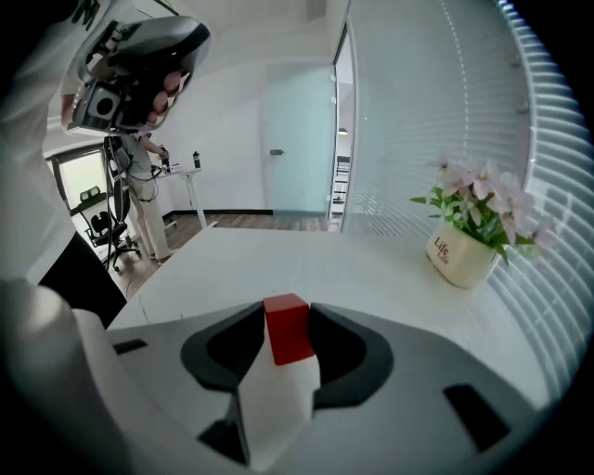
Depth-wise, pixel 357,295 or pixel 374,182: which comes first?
pixel 357,295

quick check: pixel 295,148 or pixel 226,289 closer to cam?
pixel 226,289

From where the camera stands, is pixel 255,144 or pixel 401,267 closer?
pixel 401,267

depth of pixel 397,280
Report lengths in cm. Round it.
17

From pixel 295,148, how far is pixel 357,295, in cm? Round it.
209

